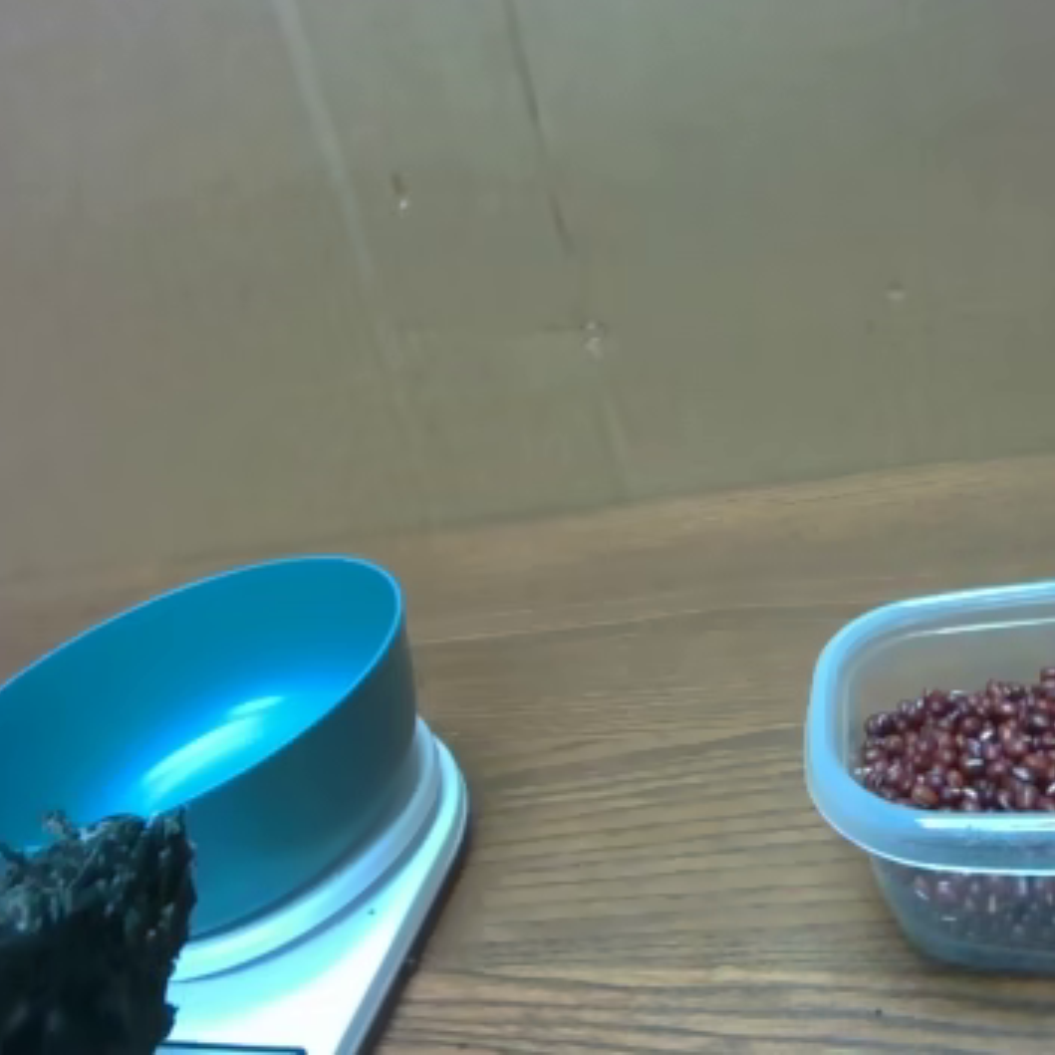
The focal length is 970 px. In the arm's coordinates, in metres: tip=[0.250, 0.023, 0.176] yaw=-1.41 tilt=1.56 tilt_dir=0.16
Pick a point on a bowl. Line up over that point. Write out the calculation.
Bowl: pixel (168, 739)
Where the gripper would land: below the picture
Gap right in the picture ~ -0.245 m
Gap up in the picture ~ 0.253 m
Picture right, in the arm's axes = (cos(yaw), sin(yaw)) = (cos(-1.41), sin(-1.41)) = (0.160, -0.987)
Picture up, in the arm's axes = (-sin(yaw), cos(yaw)) = (0.987, 0.160)
Move = gap right * picture right + gap up * picture up = -0.245 * (0.160, -0.987) + 0.253 * (0.987, 0.160) = (0.211, 0.282) m
New position = tip + move = (0.250, 0.023) + (0.211, 0.282) = (0.461, 0.305) m
Distance to move = sqrt(0.211**2 + 0.282**2) = 0.352 m
Lined up to begin with (within 0.02 m)? 0.352 >= 0.02, so no
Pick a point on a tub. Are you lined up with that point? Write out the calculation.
Tub: pixel (1005, 901)
Where the gripper would land: below the picture
Gap right in the picture ~ 0.062 m
Gap up in the picture ~ 0.120 m
Picture right, in the arm's axes = (cos(yaw), sin(yaw)) = (cos(-1.41), sin(-1.41)) = (0.160, -0.987)
Picture up, in the arm's axes = (-sin(yaw), cos(yaw)) = (0.987, 0.160)
Move = gap right * picture right + gap up * picture up = 0.062 * (0.160, -0.987) + 0.120 * (0.987, 0.160) = (0.128, -0.042) m
New position = tip + move = (0.250, 0.023) + (0.128, -0.042) = (0.378, -0.019) m
Distance to move = sqrt(0.128**2 + (-0.042)**2) = 0.135 m
Lined up (within 0.02 m)? 0.135 >= 0.02, so no
